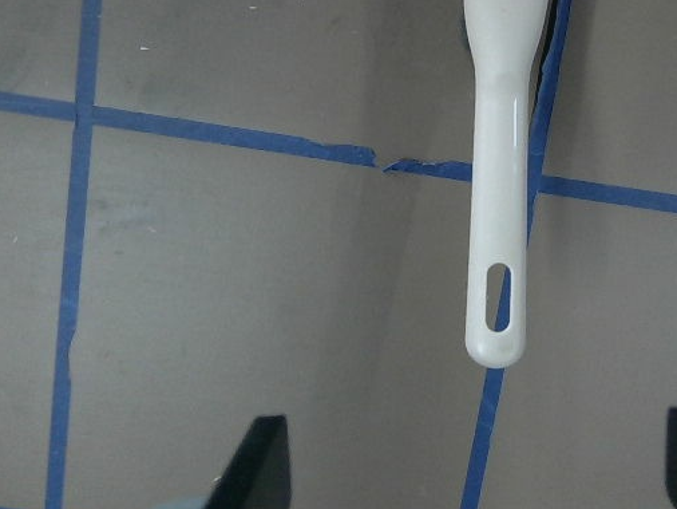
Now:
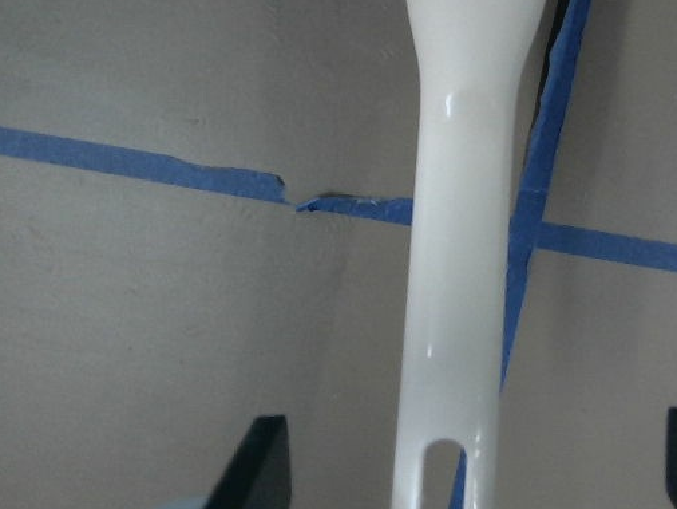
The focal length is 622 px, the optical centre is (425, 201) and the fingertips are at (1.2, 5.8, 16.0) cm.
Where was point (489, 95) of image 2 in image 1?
[516, 77]
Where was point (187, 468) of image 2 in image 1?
[298, 363]
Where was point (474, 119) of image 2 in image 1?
[508, 93]
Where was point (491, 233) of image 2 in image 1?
[520, 164]
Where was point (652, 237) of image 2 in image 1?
[612, 183]
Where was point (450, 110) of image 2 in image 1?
[494, 86]
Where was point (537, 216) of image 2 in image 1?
[538, 171]
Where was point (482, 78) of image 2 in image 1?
[512, 65]
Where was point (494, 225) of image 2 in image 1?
[521, 159]
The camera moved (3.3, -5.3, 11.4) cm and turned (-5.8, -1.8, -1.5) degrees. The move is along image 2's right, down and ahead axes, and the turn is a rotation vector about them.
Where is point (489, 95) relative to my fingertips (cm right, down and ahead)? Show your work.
Same point in image 1: (516, 77)
Lens distortion: small
Without the rotation = (516, 77) rotated by (5.8, 1.8, 1.5) degrees = (543, 12)
Shift in y = 12 - 95 = -83 px
Pixels from centre = 12 - 201 = -189 px
Depth = (focal length × move down - pixels from centre × move ahead) / shift = (622 × (-5.3) - (-189) × 11.4) / (-83) = (-3296.6 - (-2154.6)) / (-83) = -1142 / (-83) = 13.8 cm
Right of the camera = (x - centre x) × depth / focal length = (489 - 425) × 13.8 / 622 = 1.4 cm
Down from the camera = (y - centre y) × depth / focal length = (95 - 201) × 13.8 / 622 = -2.4 cm
From the fingertips = (right, down, depth) - fingertips = (1.4, -2.4, 13.8) - (1.2, 5.8, 16.0) = (0.2, -8.2, -2.2) cm
Is that point where the fingertips would close? no
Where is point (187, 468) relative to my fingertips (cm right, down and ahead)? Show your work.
Same point in image 1: (298, 363)
Lens distortion: small
Without the rotation = (298, 363) rotated by (5.8, 1.8, 1.5) degrees = (317, 294)
Shift in y = 294 - 468 = -174 px
Pixels from centre = 294 - 201 = 93 px
Depth = (focal length × move down - pixels from centre × move ahead) / shift = (622 × (-5.3) - 93 × 11.4) / (-174) = (-3296.6 - 1060.2) / (-174) = -4356.8 / (-174) = 25.0 cm
Right of the camera = (x - centre x) × depth / focal length = (187 - 425) × 25.0 / 622 = -9.6 cm
Down from the camera = (y - centre y) × depth / focal length = (468 - 201) × 25.0 / 622 = 10.7 cm
From the fingertips = (right, down, depth) - fingertips = (-9.6, 10.7, 25.0) - (1.2, 5.8, 16.0) = (-10.8, 4.9, 9.0) cm
Is that point where the fingertips would close? no
